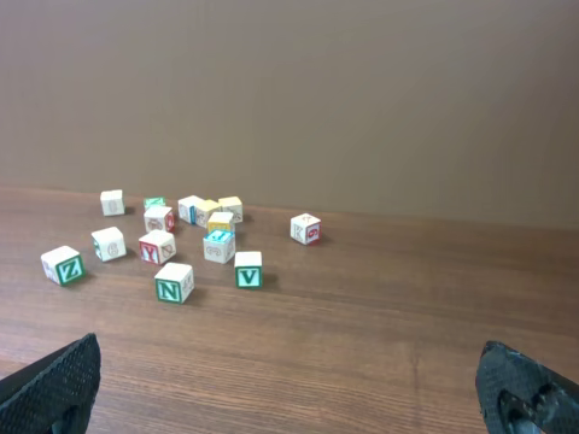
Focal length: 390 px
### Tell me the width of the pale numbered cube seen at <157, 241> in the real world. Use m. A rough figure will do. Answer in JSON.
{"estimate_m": 0.04}

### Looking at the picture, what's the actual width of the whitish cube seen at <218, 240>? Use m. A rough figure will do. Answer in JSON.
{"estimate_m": 0.04}

